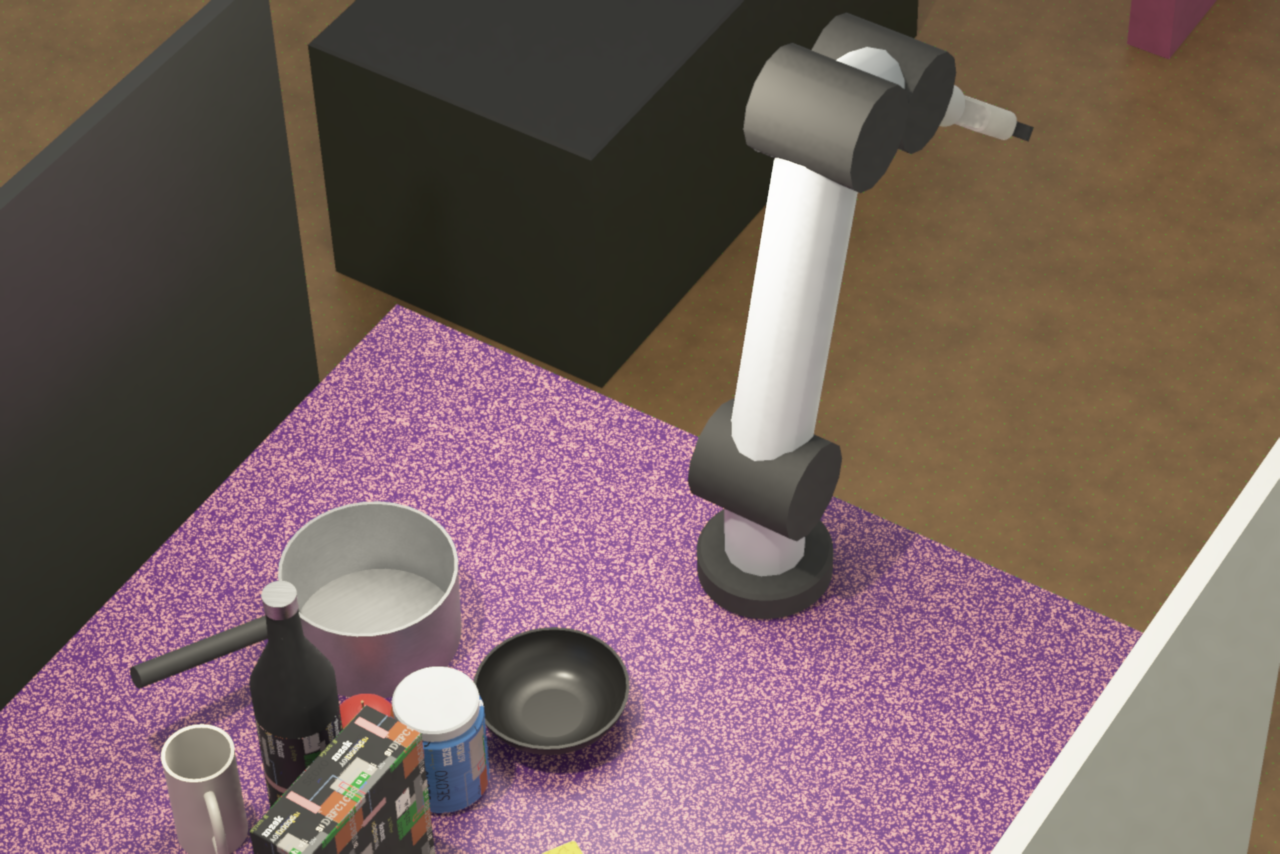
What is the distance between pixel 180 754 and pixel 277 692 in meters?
0.158

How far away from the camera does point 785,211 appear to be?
9.916 feet

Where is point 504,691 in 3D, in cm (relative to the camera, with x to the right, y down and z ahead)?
(-12.8, 25.0, 319.7)

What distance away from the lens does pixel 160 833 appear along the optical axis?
310.5 cm

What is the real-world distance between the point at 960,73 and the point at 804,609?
1.982 metres

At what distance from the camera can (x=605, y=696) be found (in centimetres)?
318.9

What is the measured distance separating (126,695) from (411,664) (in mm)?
277

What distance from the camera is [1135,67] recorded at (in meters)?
5.090

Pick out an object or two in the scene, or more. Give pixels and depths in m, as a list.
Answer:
- bottle [291,694]: 2.953 m
- mug [205,790]: 3.012 m

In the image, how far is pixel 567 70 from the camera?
14.640 ft

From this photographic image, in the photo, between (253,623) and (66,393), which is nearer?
(253,623)

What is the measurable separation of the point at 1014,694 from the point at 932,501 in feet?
4.273

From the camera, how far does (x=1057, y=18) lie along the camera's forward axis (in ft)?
16.977

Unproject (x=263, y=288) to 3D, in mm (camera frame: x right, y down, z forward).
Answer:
(-400, -147, 3598)

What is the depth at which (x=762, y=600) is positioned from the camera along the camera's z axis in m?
3.242

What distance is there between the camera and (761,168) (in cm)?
482.8

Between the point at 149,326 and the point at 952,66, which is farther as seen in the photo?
the point at 149,326
